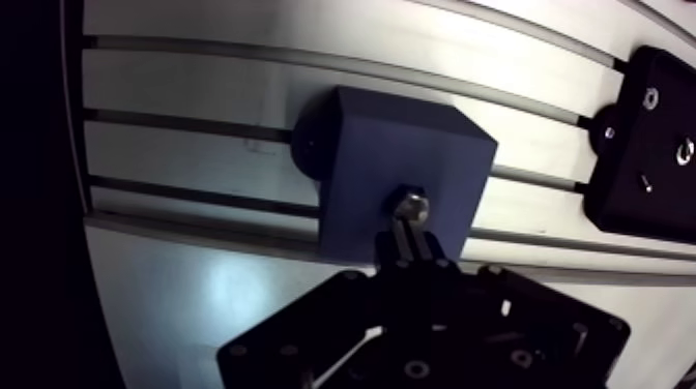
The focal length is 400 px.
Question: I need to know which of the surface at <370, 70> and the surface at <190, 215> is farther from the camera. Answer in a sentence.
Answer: The surface at <190, 215> lies farther out.

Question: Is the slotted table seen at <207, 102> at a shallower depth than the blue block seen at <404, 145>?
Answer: No.

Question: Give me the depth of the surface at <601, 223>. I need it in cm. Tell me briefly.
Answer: About 25.7 centimetres from the camera.

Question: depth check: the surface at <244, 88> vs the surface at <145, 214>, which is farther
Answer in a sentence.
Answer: That's the surface at <145, 214>.

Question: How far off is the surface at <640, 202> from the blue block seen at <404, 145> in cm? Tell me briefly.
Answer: approx 25.5 centimetres

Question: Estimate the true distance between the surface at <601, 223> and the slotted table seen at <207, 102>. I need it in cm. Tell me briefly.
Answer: 29.6 centimetres

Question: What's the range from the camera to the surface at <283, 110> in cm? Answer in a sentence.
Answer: It's roughly 23.5 centimetres from the lens.

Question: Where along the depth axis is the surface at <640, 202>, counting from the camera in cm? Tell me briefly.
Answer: Close to 26.9 centimetres.

